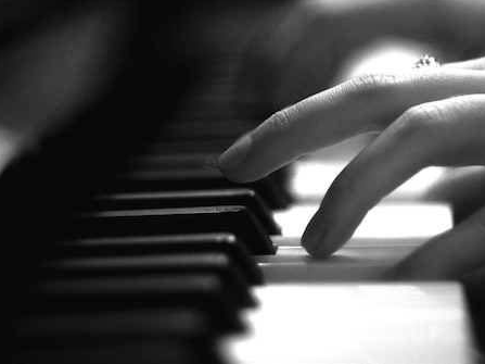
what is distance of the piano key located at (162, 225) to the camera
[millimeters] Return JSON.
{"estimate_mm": 426}

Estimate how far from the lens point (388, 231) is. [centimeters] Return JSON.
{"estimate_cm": 45.2}

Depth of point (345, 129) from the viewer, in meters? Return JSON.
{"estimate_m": 0.424}

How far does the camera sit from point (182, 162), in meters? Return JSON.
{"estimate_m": 0.489}

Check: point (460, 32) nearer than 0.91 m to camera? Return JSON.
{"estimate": true}

